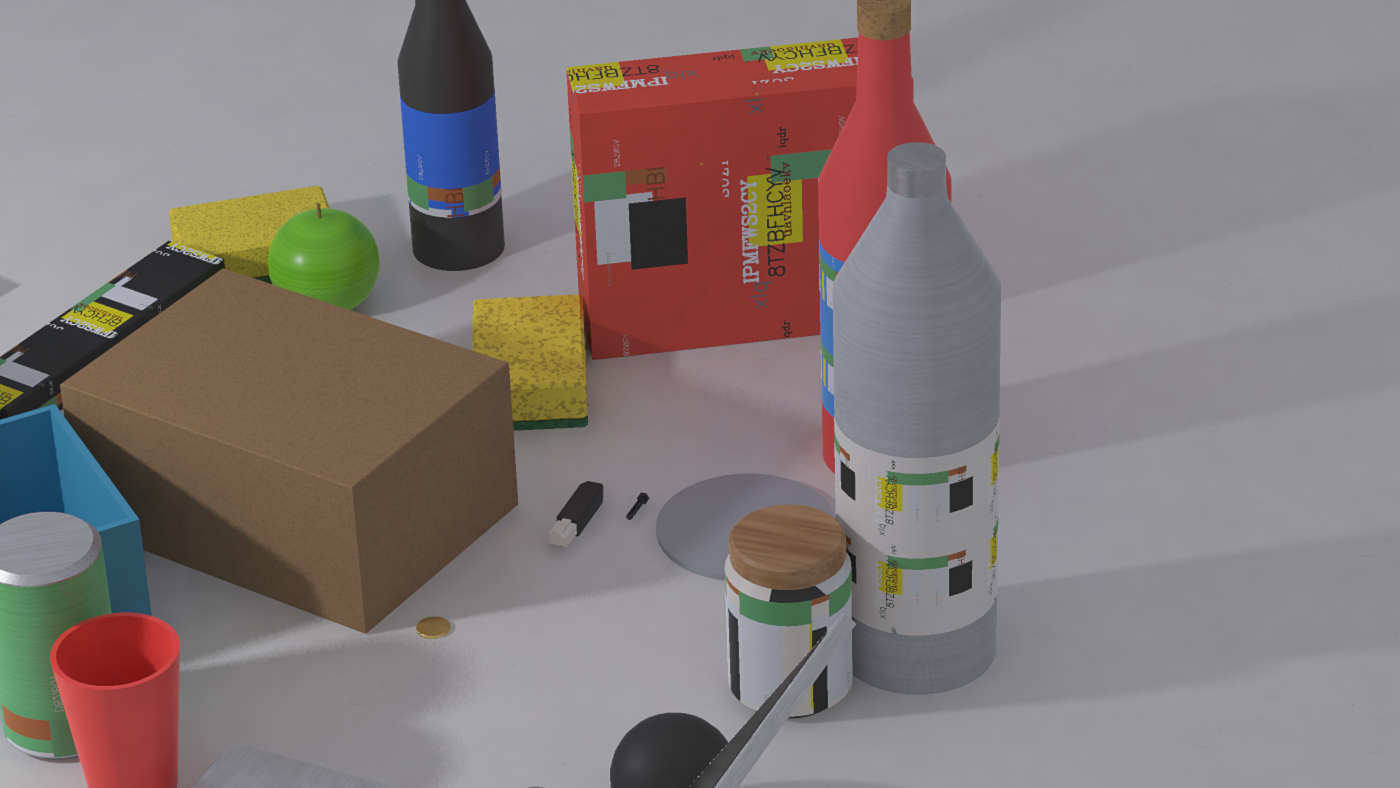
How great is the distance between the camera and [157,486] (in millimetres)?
2256

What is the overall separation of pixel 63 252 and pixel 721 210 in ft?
1.517

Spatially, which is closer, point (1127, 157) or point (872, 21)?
point (872, 21)

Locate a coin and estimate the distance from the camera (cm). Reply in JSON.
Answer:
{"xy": [433, 627], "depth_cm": 221.7}

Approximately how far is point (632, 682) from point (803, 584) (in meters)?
0.136

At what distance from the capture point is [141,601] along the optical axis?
2194 millimetres

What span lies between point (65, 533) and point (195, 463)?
147mm

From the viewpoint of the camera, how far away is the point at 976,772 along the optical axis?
2097 millimetres

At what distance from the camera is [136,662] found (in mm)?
2098

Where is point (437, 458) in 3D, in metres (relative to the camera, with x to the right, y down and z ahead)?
(-0.148, 0.036, 2.229)

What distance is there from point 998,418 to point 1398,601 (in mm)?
279

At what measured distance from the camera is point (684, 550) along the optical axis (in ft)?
7.445

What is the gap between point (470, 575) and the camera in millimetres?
2262

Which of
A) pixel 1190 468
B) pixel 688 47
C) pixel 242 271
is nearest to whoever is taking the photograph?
pixel 1190 468

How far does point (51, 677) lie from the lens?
82.48 inches

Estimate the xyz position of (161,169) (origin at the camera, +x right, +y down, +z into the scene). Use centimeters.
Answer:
(-36.3, -15.1, 267.0)

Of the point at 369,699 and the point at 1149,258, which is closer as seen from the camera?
the point at 369,699

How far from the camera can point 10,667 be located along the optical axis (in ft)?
6.883
